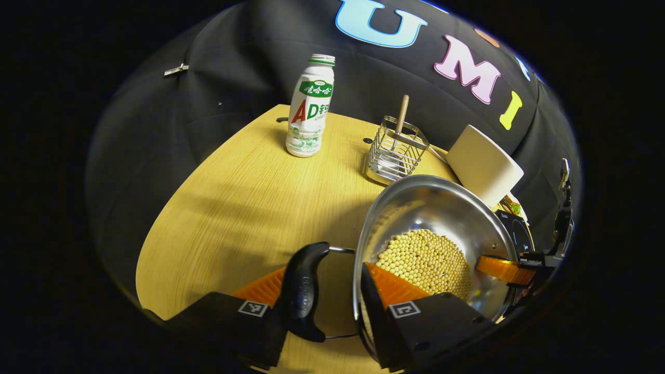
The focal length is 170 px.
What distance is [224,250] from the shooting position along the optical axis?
0.441 feet

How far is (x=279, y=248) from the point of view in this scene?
159 mm

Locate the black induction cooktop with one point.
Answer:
[514, 228]

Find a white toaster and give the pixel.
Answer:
(483, 164)

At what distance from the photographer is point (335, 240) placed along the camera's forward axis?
0.184 m

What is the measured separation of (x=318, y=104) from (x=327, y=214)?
0.169 meters

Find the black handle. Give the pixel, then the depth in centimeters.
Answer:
(304,290), 8.1 centimeters

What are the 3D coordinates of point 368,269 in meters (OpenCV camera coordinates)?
(0.025, 0.069, 0.116)

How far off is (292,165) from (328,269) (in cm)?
18.0

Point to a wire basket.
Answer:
[395,153]

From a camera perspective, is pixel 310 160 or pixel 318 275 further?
pixel 310 160

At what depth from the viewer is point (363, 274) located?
110 mm

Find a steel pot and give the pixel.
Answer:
[441, 208]

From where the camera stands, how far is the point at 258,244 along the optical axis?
15.3cm

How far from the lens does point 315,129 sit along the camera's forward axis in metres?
0.237

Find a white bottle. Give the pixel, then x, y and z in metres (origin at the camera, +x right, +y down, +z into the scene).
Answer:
(310, 106), at (-0.035, -0.131, 0.202)

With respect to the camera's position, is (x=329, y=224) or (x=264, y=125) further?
(x=264, y=125)

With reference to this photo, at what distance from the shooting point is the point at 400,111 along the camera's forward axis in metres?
0.272

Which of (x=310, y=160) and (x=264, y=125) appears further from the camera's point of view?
(x=264, y=125)

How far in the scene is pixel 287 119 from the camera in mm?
367

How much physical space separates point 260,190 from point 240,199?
0.098 feet

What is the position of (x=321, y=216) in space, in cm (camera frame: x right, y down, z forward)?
(-1.8, 3.5, 20.3)

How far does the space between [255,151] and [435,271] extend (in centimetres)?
33.9
